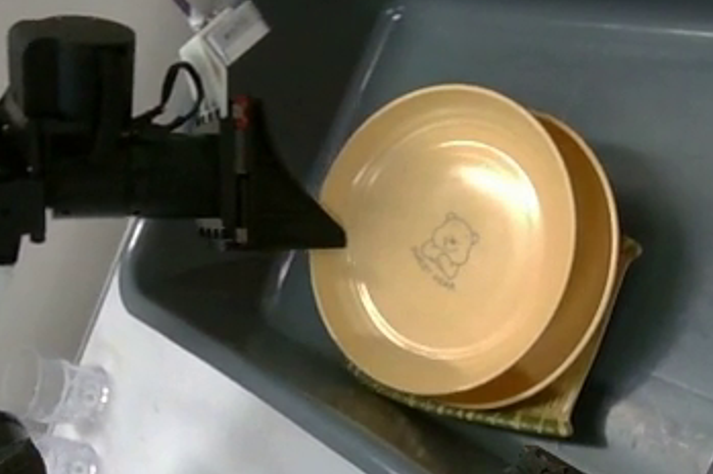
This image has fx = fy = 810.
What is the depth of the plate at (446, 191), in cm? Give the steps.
Physical span ≈ 20.2 cm
Edges: (419, 394), (470, 85)
Span in pixels = √((470 − 419)² + (394 − 85)²) = 313 px
Depth = focal length × physical span / span in pixels = 810 × 20.2 / 313 = 52.3 cm
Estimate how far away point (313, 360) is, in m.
0.647
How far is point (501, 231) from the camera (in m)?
0.528
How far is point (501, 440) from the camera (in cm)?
54.4
